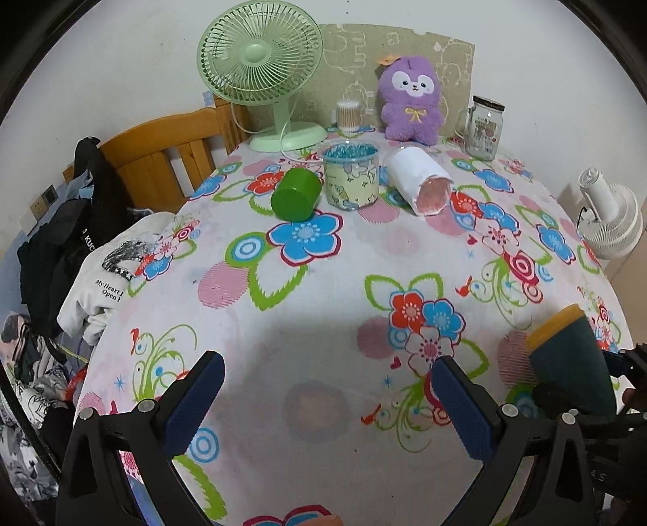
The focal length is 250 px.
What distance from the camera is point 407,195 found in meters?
0.269

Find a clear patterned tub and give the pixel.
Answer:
(351, 176)

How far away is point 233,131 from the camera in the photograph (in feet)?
1.735

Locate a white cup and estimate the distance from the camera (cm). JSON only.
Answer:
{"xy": [420, 180], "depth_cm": 24.7}

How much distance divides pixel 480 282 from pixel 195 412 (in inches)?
10.15

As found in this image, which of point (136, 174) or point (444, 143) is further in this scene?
point (136, 174)

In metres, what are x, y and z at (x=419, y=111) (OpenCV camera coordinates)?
(0.198, -0.360, 0.405)

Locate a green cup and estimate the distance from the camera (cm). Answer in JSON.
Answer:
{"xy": [295, 196], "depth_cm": 26.2}

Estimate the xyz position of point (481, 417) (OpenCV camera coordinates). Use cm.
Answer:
(5.3, 4.6, 6.3)

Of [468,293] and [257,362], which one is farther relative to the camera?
[468,293]

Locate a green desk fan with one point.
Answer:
[262, 69]

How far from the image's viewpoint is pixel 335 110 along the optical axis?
0.514 metres

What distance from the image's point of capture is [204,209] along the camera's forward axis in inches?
13.07

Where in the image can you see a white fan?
[610,217]

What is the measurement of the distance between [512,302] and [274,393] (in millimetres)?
239

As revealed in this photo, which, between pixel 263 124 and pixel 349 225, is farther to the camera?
pixel 263 124

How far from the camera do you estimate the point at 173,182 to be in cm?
67.4

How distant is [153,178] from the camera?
0.644 m

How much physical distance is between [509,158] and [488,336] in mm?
574

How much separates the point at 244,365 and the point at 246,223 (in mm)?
185

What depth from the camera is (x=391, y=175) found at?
0.293 metres

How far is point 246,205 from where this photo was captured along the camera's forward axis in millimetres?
326
